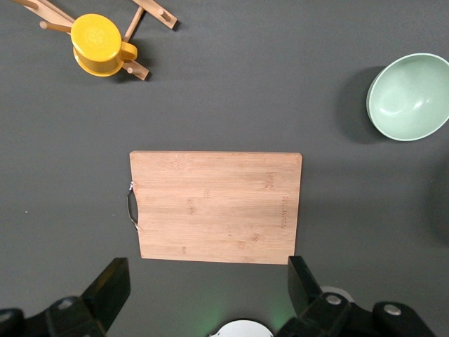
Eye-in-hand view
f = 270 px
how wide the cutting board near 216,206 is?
Approximately 32.5 centimetres.

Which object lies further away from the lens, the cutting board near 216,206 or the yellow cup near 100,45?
The cutting board.

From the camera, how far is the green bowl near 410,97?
Approximately 46.3 centimetres.

